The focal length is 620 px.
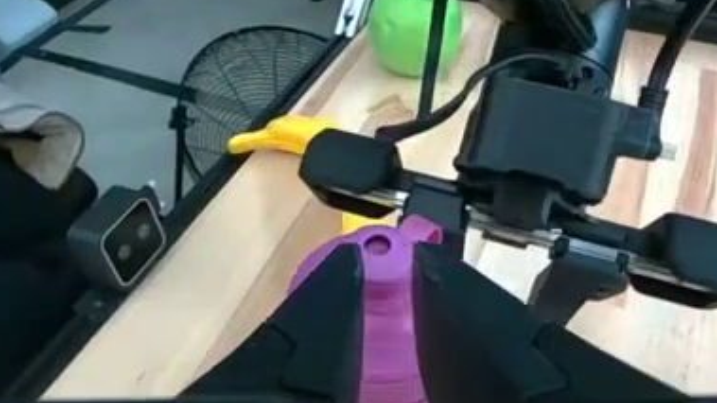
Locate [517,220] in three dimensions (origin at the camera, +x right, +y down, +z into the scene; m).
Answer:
(0.063, 0.007, 0.246)

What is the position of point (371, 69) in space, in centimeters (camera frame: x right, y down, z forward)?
(1.2, -11.9, 54.6)

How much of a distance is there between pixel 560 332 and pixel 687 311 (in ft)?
1.094

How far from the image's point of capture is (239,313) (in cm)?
36.6

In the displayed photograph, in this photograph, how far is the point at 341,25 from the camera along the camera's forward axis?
591 millimetres

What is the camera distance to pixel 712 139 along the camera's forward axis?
1.527ft

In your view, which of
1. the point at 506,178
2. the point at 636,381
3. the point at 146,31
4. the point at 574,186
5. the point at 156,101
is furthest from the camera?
the point at 146,31

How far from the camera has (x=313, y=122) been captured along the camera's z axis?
46.0 cm

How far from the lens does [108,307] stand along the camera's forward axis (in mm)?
366

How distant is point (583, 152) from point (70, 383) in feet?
0.953

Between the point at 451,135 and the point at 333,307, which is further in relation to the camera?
the point at 451,135

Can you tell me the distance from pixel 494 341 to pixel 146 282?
1.139 ft

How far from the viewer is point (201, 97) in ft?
4.126

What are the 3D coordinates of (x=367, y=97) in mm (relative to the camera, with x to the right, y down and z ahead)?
(8, -88, 515)

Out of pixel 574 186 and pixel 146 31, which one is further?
pixel 146 31

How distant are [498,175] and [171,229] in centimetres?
25.6

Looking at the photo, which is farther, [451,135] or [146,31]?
[146,31]

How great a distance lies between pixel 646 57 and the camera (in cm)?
54.7

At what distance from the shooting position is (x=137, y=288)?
380 mm

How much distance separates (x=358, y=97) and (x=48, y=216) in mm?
399

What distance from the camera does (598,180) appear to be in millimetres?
200

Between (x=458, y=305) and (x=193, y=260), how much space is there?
0.337m

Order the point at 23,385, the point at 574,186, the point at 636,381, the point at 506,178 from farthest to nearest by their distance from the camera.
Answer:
the point at 23,385, the point at 506,178, the point at 574,186, the point at 636,381
